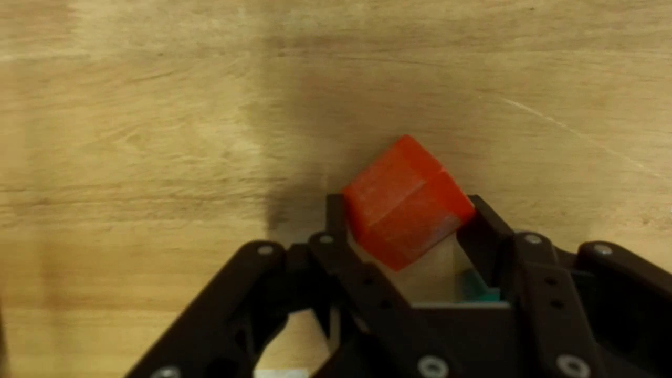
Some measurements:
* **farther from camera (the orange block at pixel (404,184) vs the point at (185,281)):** The point at (185,281).
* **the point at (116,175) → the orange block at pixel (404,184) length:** 131 millimeters.
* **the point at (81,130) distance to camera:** 173 millimeters.
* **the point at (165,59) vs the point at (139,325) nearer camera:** The point at (165,59).
